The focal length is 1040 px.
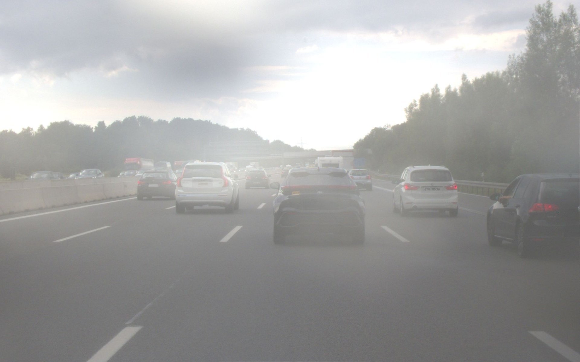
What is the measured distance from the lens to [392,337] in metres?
9.10

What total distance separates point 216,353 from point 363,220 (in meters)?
10.8

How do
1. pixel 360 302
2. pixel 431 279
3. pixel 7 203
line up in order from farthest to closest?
pixel 7 203
pixel 431 279
pixel 360 302

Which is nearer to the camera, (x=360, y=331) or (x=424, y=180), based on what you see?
(x=360, y=331)

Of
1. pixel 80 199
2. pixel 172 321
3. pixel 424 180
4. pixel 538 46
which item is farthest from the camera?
pixel 538 46

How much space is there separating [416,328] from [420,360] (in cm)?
165

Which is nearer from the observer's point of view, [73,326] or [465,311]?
[73,326]

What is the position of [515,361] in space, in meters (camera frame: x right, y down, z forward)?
(1.76, 1.42, 8.02)

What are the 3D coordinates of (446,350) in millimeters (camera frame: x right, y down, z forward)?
(1278, 1396, 8365)

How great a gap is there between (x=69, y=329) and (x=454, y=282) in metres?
5.70

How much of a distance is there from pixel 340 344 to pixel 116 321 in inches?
97.7

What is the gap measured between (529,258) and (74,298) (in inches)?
298

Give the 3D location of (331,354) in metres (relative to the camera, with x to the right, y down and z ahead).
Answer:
(0.35, 1.41, 8.26)

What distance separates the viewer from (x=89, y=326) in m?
9.65

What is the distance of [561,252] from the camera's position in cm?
1599

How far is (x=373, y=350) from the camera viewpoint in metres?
8.52

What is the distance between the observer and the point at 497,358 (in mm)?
8284

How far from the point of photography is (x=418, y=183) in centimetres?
3118

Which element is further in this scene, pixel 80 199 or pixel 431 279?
pixel 80 199

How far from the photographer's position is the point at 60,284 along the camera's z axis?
1320 centimetres

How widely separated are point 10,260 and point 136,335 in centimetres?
795

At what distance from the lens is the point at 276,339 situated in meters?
8.83

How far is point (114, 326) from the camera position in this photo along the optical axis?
9.69 m
